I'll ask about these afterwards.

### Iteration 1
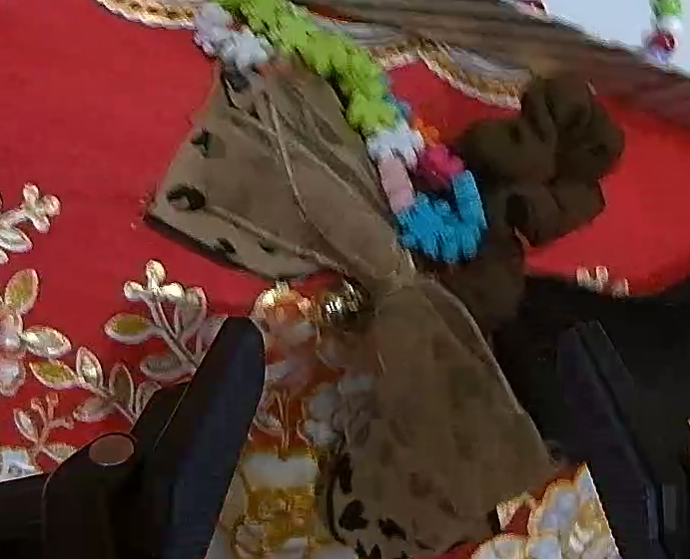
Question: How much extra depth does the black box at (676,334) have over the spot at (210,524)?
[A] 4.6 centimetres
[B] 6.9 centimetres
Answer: B

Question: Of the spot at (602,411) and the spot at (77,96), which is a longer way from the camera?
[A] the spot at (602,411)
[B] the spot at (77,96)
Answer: B


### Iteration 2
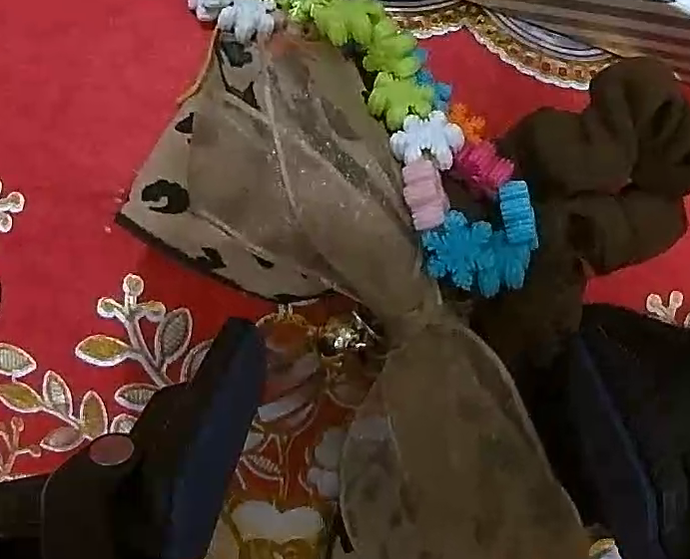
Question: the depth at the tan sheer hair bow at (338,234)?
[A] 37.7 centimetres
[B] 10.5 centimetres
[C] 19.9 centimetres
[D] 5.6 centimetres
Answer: B

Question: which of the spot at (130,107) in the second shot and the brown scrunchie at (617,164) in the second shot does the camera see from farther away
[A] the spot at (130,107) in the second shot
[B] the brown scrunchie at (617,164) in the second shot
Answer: A

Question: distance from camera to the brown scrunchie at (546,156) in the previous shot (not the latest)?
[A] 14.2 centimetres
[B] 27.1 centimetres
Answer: A

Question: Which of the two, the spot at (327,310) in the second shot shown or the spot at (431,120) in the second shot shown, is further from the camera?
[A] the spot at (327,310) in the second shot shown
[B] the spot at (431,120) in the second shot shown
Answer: A

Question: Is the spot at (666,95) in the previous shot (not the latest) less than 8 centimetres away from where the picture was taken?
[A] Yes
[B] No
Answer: B

